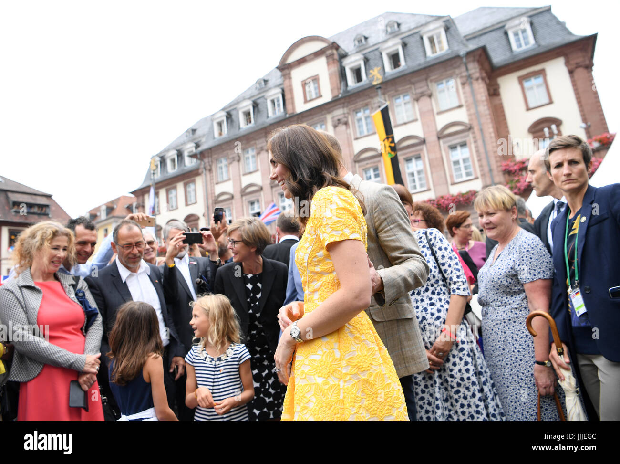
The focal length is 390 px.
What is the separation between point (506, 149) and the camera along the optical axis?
17984mm

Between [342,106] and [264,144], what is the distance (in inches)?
199

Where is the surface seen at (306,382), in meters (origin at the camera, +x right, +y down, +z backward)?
(-0.01, 0.57, -1.48)

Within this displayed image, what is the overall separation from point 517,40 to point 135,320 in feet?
72.6

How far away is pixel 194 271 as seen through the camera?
460cm

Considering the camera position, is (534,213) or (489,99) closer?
(534,213)

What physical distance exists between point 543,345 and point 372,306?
146cm

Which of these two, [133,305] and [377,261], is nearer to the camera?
[377,261]

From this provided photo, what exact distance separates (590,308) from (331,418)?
1839 mm

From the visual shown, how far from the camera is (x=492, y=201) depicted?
3.04m

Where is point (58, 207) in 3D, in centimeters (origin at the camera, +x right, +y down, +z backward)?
(-320, -31, -497)

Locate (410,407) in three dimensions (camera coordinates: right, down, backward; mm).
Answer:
(534, 928, -2070)

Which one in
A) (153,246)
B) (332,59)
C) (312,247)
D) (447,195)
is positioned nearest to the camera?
(312,247)

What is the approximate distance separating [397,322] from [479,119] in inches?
710

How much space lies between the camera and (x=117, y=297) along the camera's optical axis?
3.53 m

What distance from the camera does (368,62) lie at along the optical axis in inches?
841

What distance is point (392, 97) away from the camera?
19922mm

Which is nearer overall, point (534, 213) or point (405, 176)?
point (534, 213)

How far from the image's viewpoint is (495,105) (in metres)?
18.8

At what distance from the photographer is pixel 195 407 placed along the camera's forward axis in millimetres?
3299

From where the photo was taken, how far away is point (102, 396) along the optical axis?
3297 millimetres

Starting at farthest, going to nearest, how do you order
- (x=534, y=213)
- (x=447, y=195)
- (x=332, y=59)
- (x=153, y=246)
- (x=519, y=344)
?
(x=332, y=59)
(x=447, y=195)
(x=534, y=213)
(x=153, y=246)
(x=519, y=344)

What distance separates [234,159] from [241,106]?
403 cm
